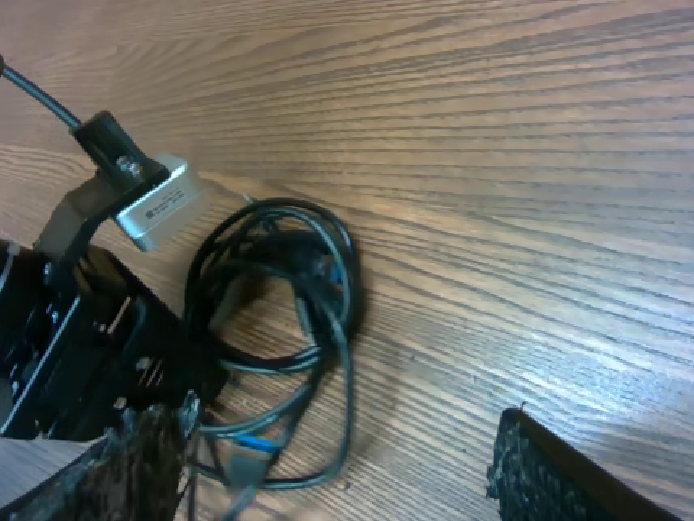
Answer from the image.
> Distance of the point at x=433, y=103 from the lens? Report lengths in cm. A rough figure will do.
27
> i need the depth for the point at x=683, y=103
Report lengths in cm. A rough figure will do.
20
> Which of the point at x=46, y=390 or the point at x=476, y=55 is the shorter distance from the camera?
point at x=46, y=390
